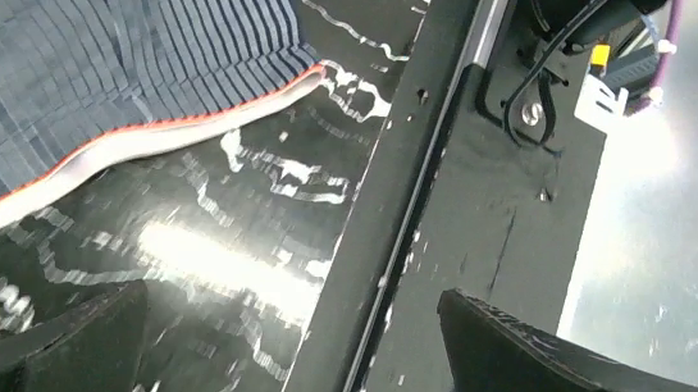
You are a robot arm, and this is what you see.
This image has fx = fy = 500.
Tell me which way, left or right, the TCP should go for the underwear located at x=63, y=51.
Left.

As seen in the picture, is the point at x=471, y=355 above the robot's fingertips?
No.

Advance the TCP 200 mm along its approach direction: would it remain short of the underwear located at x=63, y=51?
No.

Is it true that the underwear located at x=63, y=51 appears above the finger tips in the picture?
Yes.

